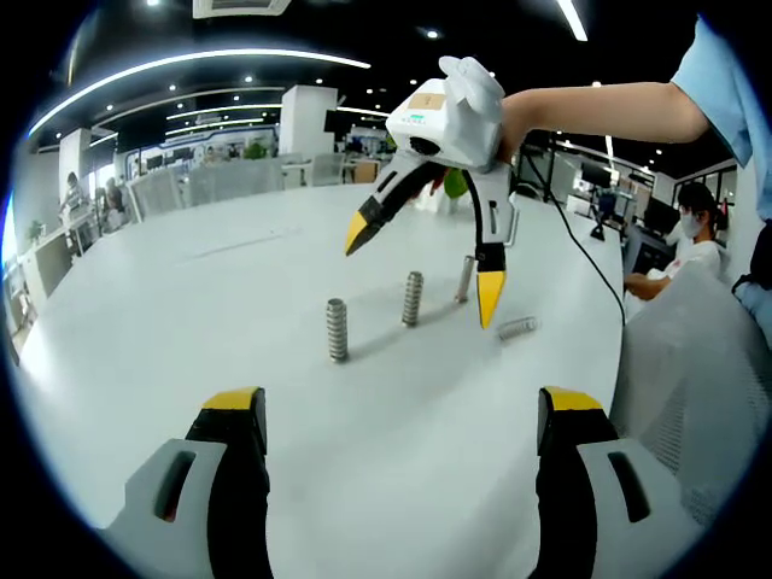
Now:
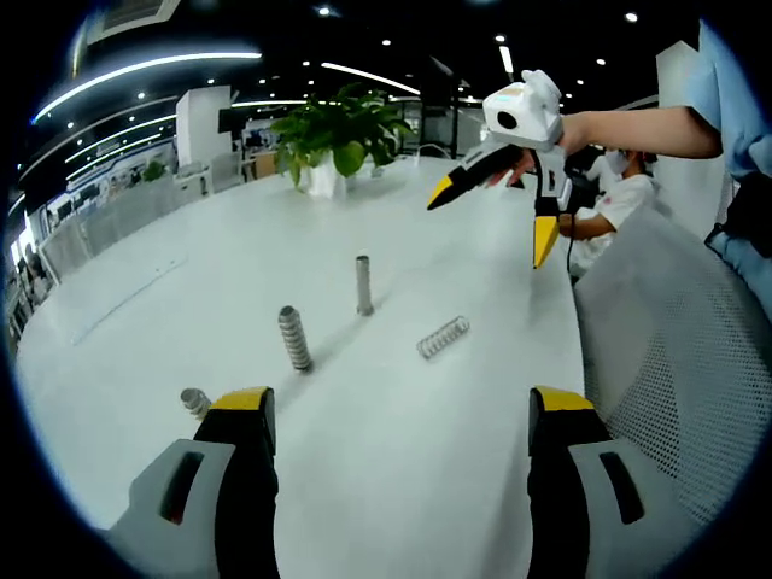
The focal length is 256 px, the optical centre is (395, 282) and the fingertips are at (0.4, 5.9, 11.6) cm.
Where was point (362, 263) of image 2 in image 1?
[469, 261]
